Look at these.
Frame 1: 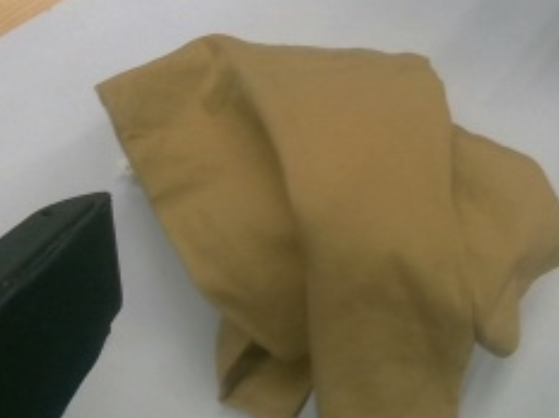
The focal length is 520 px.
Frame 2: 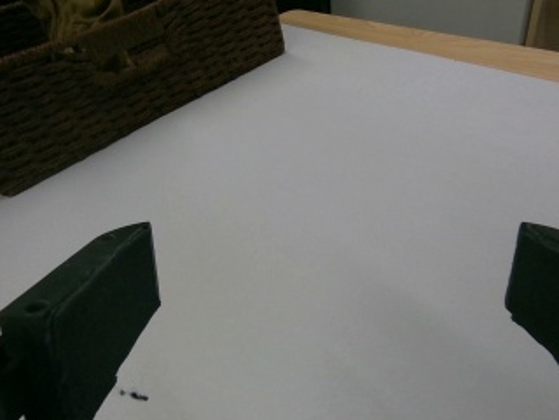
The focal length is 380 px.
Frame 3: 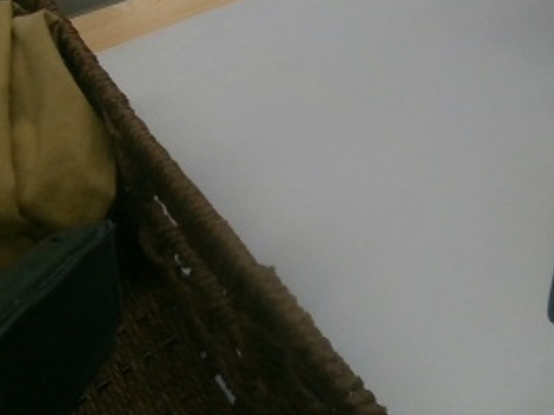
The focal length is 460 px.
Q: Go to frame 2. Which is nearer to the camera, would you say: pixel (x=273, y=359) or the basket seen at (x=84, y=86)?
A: pixel (x=273, y=359)
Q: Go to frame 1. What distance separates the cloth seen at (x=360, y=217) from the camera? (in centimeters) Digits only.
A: 19.5
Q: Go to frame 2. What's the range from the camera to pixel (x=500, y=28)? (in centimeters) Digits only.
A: 129.8
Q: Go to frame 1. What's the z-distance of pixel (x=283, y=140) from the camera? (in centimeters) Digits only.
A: 20.7
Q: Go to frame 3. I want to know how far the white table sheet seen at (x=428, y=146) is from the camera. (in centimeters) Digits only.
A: 32.7
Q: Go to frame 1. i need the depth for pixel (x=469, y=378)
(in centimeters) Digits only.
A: 26.2
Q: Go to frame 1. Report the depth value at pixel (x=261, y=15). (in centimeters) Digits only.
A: 40.4
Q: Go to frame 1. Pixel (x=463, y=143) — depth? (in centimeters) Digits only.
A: 22.6
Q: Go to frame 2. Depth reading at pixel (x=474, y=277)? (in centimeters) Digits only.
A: 21.2
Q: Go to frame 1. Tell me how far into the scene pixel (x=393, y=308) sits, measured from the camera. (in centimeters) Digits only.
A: 19.8
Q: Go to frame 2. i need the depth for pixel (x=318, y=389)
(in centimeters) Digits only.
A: 19.0
